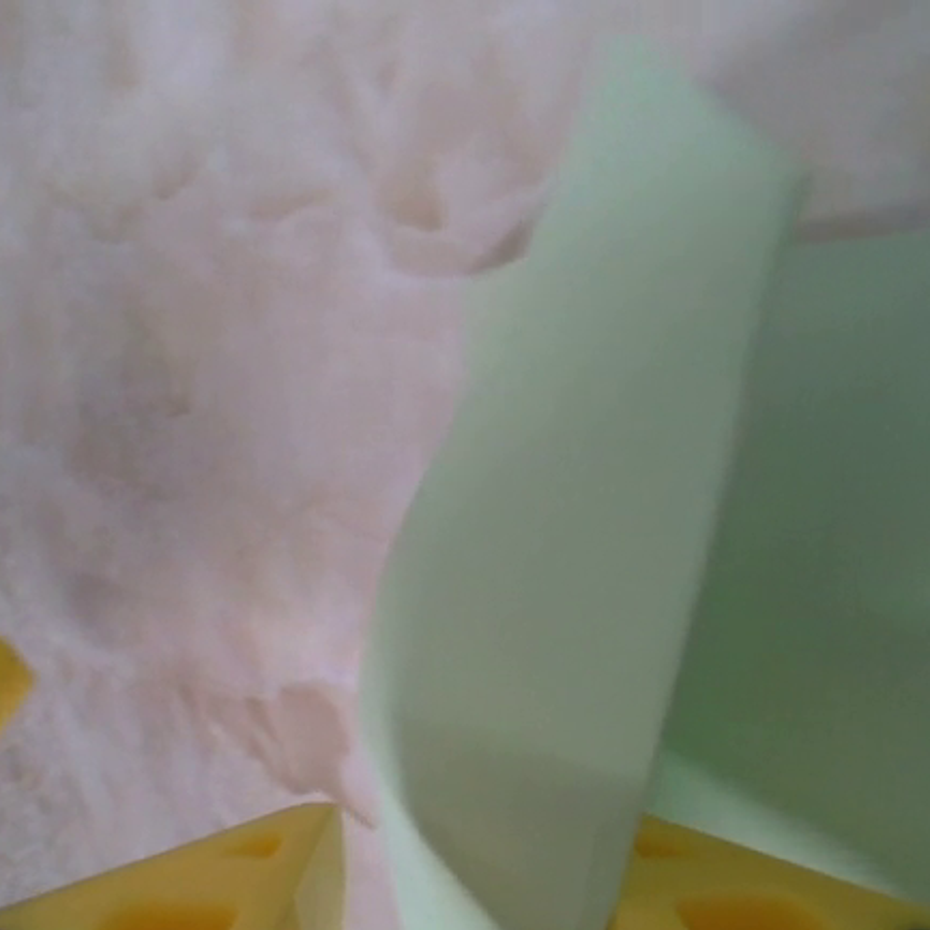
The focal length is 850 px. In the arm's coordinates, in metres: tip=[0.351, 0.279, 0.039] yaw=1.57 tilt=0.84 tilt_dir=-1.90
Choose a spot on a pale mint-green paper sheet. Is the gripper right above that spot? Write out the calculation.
Pale mint-green paper sheet: at (542, 580)
Spot straight below the gripper: (459, 843)
Offset right in the picture ≈ 0.005 m
Offset up in the picture ≈ 0.030 m
Picture right, in the arm's axes = (cos(yaw), sin(yaw)) = (cos(1.57), sin(1.57)) = (0.001, 1.000)
Picture up, in the arm's axes = (-sin(yaw), cos(yaw)) = (-1.000, 0.001)
Move = offset right · picture right + offset up · picture up = 0.005 · (0.001, 1.000) + 0.030 · (-1.000, 0.001) = (-0.030, 0.005) m
Target = tip + move = (0.351, 0.279) + (-0.030, 0.005) = (0.321, 0.284) m
Length of the move = √((-0.030)² + 0.005²) = 0.030 m
Lined up (within 0.02 m)? 0.030 ≥ 0.02, so no
